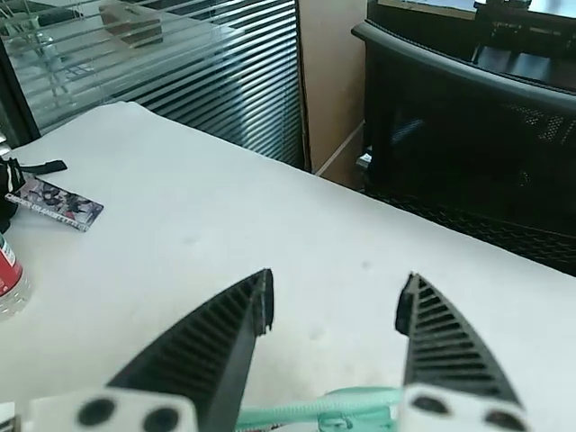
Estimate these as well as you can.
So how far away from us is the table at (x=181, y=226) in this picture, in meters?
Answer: 0.526 m.
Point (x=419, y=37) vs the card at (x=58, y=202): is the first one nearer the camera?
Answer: No.
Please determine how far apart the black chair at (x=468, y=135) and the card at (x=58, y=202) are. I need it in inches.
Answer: 21.2 in.
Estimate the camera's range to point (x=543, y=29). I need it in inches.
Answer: 40.3 in.
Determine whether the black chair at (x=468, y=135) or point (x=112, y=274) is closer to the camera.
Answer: Point (x=112, y=274).
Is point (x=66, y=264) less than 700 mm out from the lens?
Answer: Yes.
